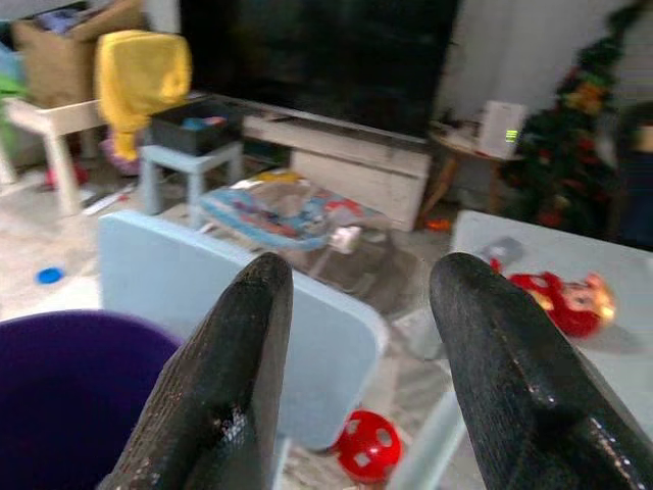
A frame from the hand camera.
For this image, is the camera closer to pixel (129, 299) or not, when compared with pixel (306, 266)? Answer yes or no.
Yes

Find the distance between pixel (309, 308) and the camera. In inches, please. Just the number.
16

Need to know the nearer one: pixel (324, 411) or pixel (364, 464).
pixel (324, 411)

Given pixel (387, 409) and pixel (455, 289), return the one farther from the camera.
pixel (387, 409)

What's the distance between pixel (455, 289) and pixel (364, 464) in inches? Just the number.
37

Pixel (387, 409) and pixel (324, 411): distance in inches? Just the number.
26

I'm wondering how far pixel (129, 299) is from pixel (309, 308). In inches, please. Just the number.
10

